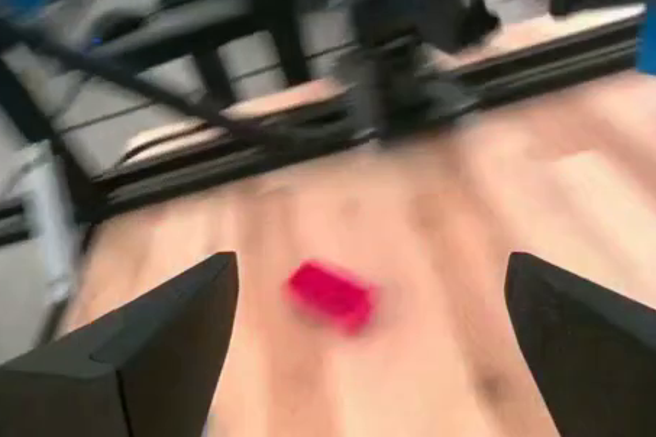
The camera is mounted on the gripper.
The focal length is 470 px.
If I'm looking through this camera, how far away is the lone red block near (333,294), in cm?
about 34.4 centimetres

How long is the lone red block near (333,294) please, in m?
about 0.066 metres

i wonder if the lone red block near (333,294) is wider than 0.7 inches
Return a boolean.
true

